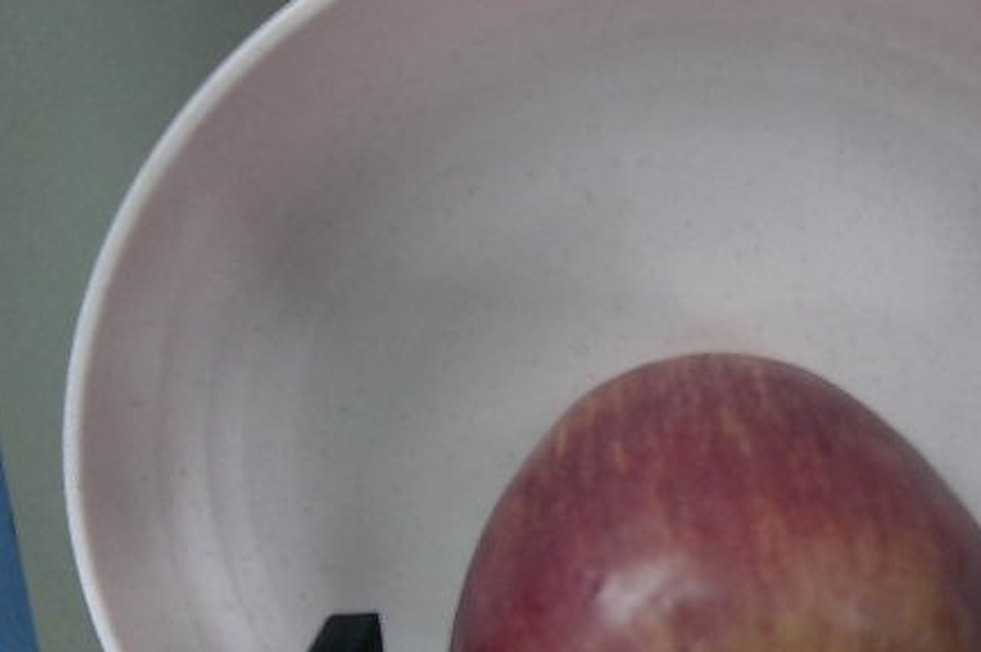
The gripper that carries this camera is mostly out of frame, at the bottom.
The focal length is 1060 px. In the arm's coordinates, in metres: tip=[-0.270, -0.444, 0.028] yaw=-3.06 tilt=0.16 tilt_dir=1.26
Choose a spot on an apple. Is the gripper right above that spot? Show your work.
Apple: at (732, 650)
Going straight down, the gripper lands at: (699, 642)
Error right in the picture: about 0.004 m
Error up in the picture: about 0.028 m
Picture right, in the arm's axes = (cos(yaw), sin(yaw)) = (cos(-3.06), sin(-3.06)) = (-0.997, -0.082)
Picture up, in the arm's axes = (-sin(yaw), cos(yaw)) = (0.082, -0.997)
Move = error right * picture right + error up * picture up = 0.004 * (-0.997, -0.082) + 0.028 * (0.082, -0.997) = (-0.002, -0.028) m
Target = tip + move = (-0.270, -0.444) + (-0.002, -0.028) = (-0.272, -0.472) m
Distance to move = sqrt((-0.002)^2 + (-0.028)^2) = 0.028 m
Lined up (within 0.02 m)? 0.028 >= 0.02, so no
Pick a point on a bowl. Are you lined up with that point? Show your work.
Bowl: at (848, 123)
Going straight down, the gripper lands at: (699, 642)
Error right in the picture: about 0.021 m
Error up in the picture: about 0.074 m
Picture right, in the arm's axes = (cos(yaw), sin(yaw)) = (cos(-3.06), sin(-3.06)) = (-0.997, -0.082)
Picture up, in the arm's axes = (-sin(yaw), cos(yaw)) = (0.082, -0.997)
Move = error right * picture right + error up * picture up = 0.021 * (-0.997, -0.082) + 0.074 * (0.082, -0.997) = (-0.015, -0.075) m
Target = tip + move = (-0.270, -0.444) + (-0.015, -0.075) = (-0.285, -0.519) m
Distance to move = sqrt((-0.015)^2 + (-0.075)^2) = 0.076 m
Lined up (within 0.02 m)? 0.076 >= 0.02, so no
